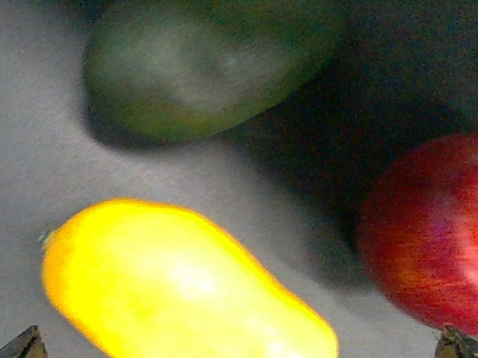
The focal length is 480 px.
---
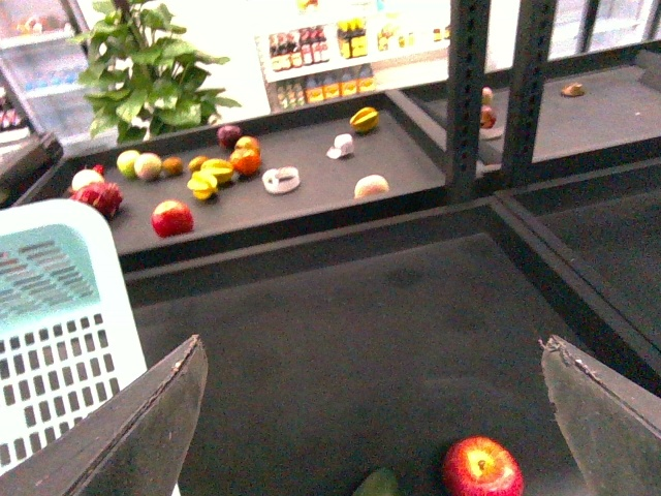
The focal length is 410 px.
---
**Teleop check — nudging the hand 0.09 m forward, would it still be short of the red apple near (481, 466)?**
Yes.

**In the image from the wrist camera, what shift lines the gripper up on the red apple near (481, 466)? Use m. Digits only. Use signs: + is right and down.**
[0.147, 0.333]

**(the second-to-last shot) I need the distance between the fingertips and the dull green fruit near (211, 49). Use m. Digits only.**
0.094

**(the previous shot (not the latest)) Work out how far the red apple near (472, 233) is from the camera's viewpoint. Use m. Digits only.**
0.157

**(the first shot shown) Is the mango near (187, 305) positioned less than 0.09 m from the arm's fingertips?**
Yes.

